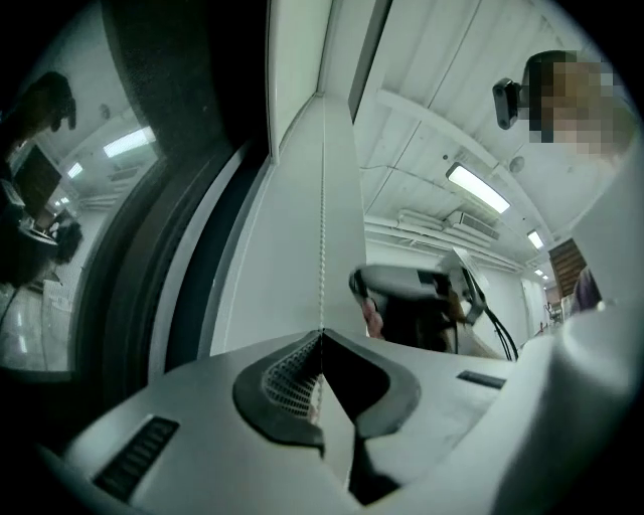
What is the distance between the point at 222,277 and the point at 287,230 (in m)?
0.14

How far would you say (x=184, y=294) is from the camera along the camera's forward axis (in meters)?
0.17

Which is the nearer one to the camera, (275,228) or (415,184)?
(275,228)

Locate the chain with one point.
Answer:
(322, 258)

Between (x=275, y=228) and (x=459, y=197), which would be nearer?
(x=275, y=228)

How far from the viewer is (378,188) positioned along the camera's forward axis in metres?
1.85

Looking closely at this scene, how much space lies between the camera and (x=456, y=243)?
7.186 ft

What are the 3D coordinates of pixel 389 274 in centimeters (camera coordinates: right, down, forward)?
(6.3, 1.6, 13.5)

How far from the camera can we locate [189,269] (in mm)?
185

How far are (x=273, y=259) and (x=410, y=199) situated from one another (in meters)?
2.30

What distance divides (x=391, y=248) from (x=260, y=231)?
95.96 inches

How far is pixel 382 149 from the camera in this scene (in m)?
1.37

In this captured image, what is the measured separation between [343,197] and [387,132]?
5.009 ft

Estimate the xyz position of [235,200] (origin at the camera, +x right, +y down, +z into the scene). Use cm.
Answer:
(-15.6, -10.1, 24.2)

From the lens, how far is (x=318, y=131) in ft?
1.52

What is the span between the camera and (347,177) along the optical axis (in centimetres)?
36.0

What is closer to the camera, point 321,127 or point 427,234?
point 321,127

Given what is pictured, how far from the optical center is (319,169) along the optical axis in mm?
368
